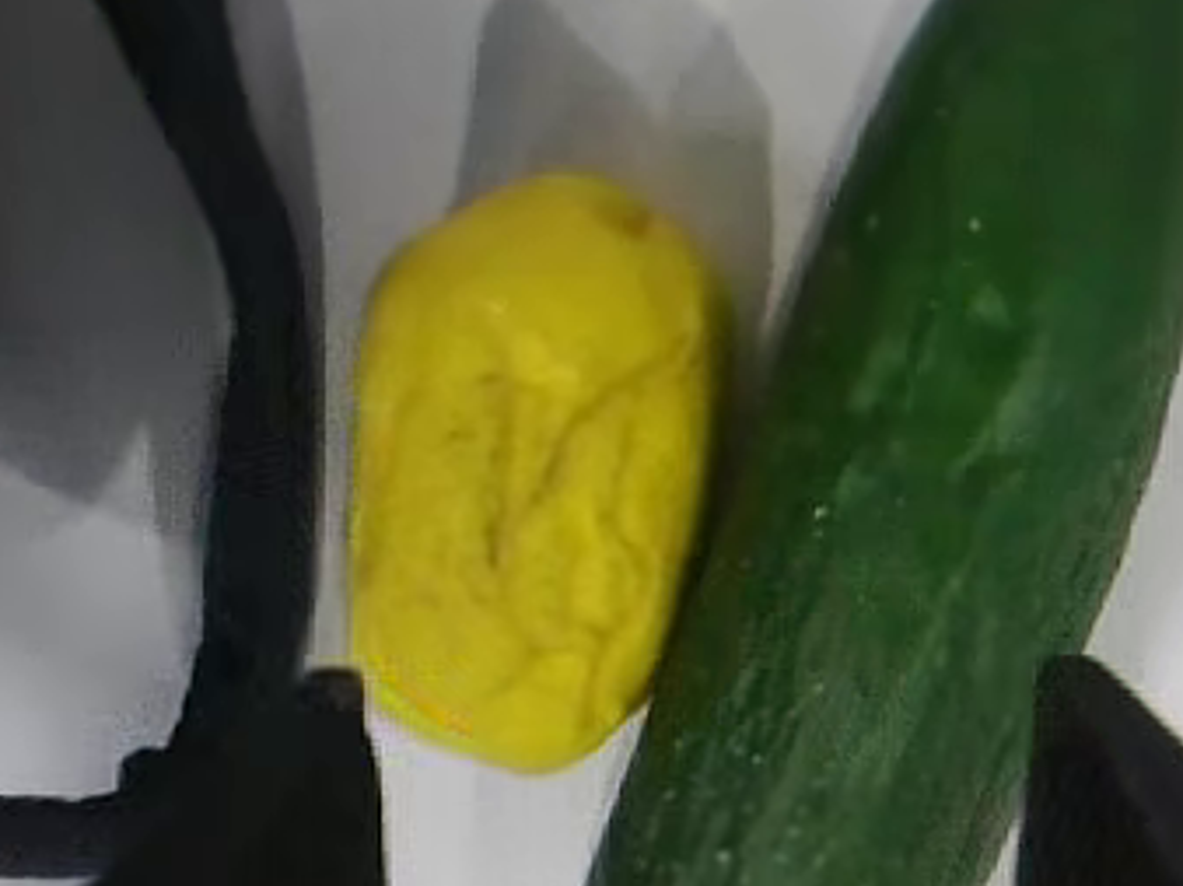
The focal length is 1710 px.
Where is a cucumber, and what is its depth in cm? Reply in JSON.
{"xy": [925, 520], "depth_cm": 18.3}
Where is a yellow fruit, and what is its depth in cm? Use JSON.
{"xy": [544, 337], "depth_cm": 19.9}
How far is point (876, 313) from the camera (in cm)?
18.3
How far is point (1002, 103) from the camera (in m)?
0.175
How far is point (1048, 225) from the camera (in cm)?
17.4
